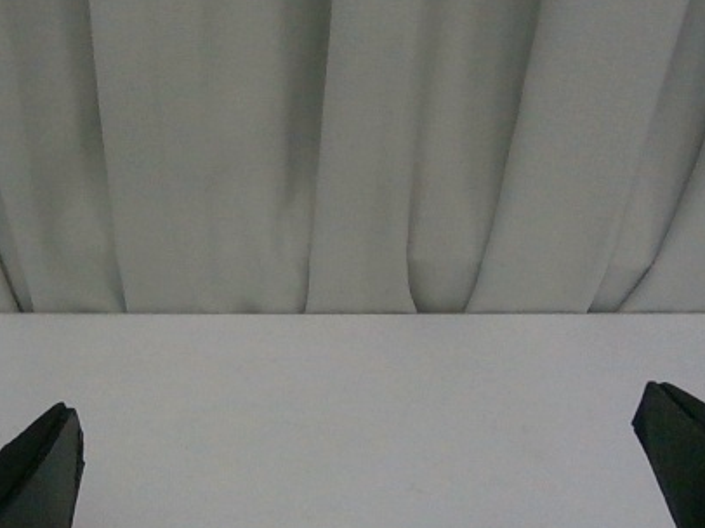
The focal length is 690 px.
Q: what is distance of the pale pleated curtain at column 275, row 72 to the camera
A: About 42.4 centimeters
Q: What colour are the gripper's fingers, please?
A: Black or very dark grey
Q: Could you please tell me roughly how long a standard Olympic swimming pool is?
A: A standard Olympic swimming pool is 50 metres long.
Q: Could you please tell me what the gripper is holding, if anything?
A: The gripper is not holding anything.
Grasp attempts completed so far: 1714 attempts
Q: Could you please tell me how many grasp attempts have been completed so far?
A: 1714 attempts
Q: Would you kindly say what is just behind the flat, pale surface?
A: A grey curtain hangs just behind the flat, pale surface.
